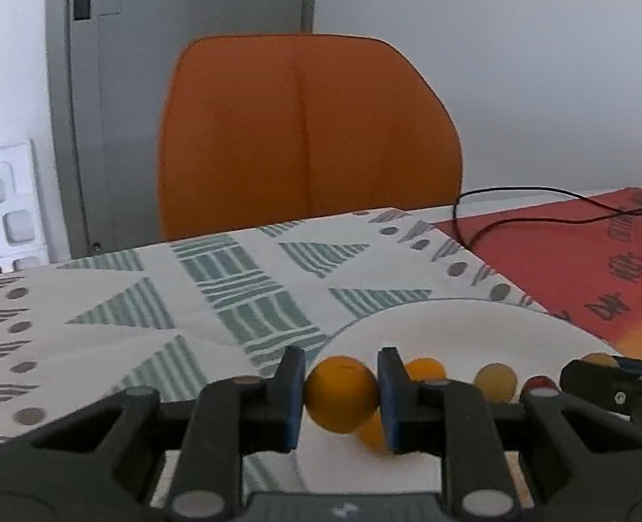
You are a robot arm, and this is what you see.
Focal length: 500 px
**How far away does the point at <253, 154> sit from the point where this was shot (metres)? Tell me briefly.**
The camera is separated from the point at <253, 154> by 0.65 metres.

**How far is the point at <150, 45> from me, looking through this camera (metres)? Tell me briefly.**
The point at <150, 45> has a depth from the camera of 1.36 metres.

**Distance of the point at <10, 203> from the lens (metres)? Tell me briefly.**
The distance between the lens and the point at <10, 203> is 1.33 metres.

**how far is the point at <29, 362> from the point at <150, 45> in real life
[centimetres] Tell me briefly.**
The point at <29, 362> lies at a distance from the point at <150, 45> of about 135 centimetres.

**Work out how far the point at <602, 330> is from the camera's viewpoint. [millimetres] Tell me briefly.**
The depth of the point at <602, 330> is 353 millimetres.

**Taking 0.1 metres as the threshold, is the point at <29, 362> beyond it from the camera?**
yes

